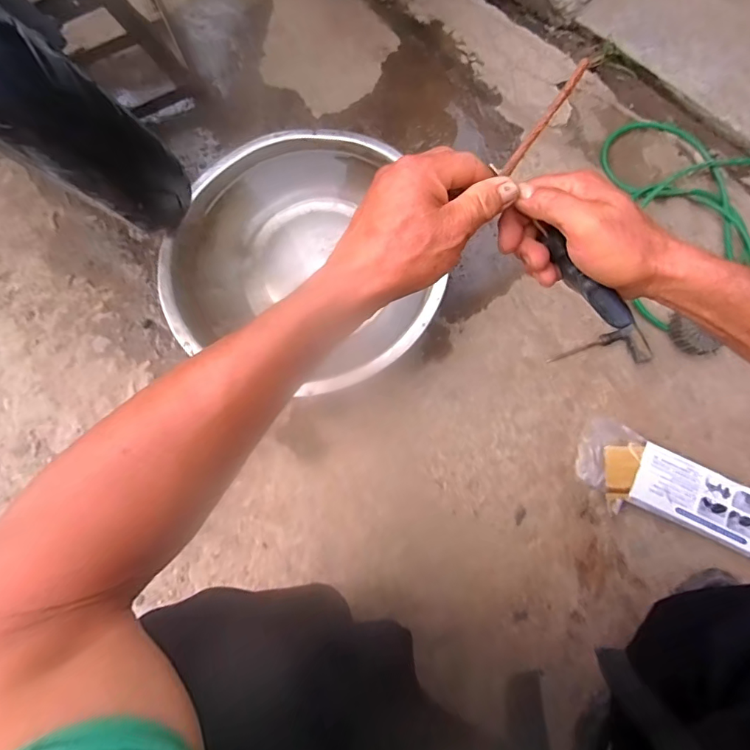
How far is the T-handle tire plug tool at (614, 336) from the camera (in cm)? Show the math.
Edges: (551, 358), (651, 359)
Real size parallel to the image plane ≈ 14.4 cm
Size in pixels = √((651 - 551)² + (359 - 358)²) = 100 px
Focal length ≈ 460 px
Distance = focal length × real size / size in pixels = 460 × 14.4 / 100 = 66.2 cm
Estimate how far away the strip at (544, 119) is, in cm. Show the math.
Edges: (590, 58), (503, 176)
Real size parallel to the image plane ≈ 10.2 cm
Size in pixels = √((590 - 503)² + (176 - 58)²) = 147 px
Distance = focal length × real size / size in pixels = 460 × 10.2 / 147 = 31.9 cm
